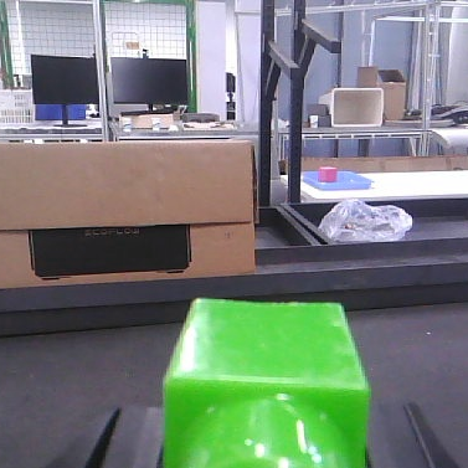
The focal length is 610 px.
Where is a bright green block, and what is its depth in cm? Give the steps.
Position in the image: (268, 390)
Edges: (164, 446), (363, 451)
Apparent span = sqrt((363 - 164)**2 + (451 - 446)**2) = 199 px
True span ~ 2.9 cm
Depth = focal length * true span / apparent span = 610 * 2.9 / 199 = 8.9 cm
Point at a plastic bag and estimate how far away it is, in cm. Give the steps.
Position in the image: (354, 220)
Edges: (322, 220), (411, 220)
Apparent span = 411 - 322 = 89 px
True span ~ 25.0 cm
Depth = focal length * true span / apparent span = 610 * 25.0 / 89 = 171.3 cm
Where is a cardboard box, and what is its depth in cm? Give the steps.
Position in the image: (50, 214)
Edges: (96, 142), (102, 281)
Apparent span = sqrt((102 - 96)**2 + (281 - 142)**2) = 139 px
True span ~ 20.8 cm
Depth = focal length * true span / apparent span = 610 * 20.8 / 139 = 91.3 cm
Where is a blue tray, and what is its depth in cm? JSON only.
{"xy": [348, 180], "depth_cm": 226.5}
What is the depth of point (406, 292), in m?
1.036
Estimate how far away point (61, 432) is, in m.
0.681
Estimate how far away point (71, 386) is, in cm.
77.6
